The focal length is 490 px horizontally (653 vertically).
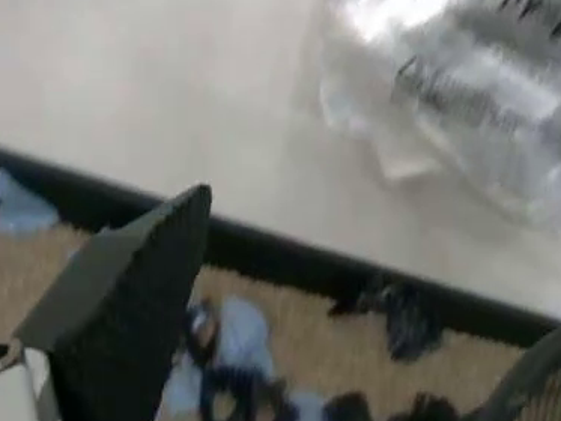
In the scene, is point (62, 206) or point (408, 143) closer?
point (408, 143)

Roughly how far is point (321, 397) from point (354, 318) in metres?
0.089

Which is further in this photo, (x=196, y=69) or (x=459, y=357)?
(x=459, y=357)

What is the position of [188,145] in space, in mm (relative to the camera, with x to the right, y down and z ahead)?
(-78, -43, 442)

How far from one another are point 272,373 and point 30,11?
29.7cm

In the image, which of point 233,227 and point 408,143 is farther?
point 233,227

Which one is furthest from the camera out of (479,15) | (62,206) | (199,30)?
(62,206)

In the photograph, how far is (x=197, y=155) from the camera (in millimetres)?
447

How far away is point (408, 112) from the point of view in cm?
33.9

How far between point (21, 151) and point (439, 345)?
447 millimetres

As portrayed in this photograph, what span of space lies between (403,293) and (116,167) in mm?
308

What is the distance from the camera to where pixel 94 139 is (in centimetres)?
44.0

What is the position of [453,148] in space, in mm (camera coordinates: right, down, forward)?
(127, -34, 345)

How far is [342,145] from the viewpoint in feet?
1.441

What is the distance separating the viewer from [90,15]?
0.381m

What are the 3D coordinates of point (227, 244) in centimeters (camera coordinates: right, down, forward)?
(-5.1, 2.5, 50.2)

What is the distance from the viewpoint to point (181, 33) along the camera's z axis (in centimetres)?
38.6

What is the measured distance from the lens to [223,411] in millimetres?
437

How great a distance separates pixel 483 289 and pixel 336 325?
0.597 ft

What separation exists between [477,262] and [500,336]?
114mm

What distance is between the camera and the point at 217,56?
0.395 meters

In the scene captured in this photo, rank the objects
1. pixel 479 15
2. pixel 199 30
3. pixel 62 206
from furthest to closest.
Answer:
pixel 62 206, pixel 199 30, pixel 479 15

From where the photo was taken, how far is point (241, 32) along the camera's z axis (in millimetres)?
383
